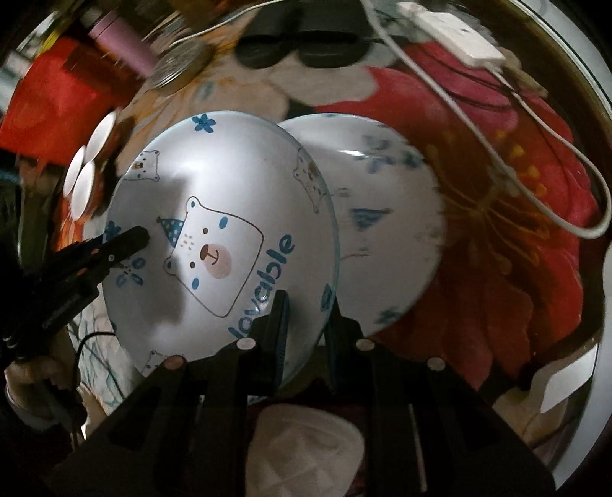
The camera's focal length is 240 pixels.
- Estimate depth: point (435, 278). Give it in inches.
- 7.2 in
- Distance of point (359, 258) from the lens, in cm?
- 17.1 cm
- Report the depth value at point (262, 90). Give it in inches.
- 10.1 in
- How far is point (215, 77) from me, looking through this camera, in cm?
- 28.7 cm
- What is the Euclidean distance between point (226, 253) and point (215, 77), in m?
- 0.324 m
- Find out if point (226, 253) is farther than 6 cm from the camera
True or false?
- True
